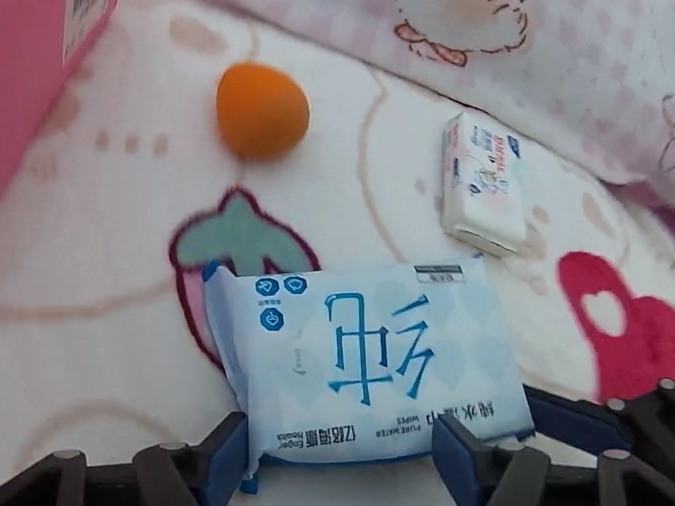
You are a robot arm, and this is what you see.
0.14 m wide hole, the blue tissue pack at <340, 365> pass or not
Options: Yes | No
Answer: Yes
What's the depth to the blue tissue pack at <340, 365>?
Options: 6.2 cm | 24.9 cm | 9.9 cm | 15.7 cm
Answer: 15.7 cm
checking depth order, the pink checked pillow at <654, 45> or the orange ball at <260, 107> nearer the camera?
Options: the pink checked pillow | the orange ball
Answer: the orange ball
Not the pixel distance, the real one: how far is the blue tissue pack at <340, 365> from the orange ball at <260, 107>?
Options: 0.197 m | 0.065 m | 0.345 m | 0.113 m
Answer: 0.113 m
